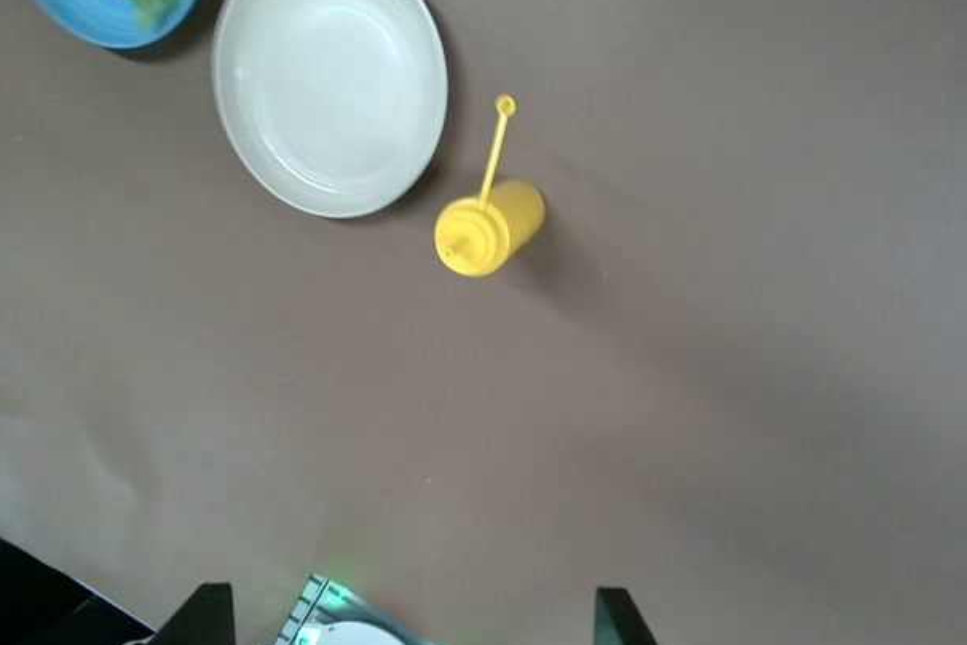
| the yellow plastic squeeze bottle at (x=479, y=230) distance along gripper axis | 0.22 m |
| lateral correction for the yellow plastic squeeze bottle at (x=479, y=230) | right |
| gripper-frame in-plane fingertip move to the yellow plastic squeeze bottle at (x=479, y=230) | right: 0.02 m / up: 0.12 m |
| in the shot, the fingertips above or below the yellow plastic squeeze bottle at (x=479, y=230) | below |
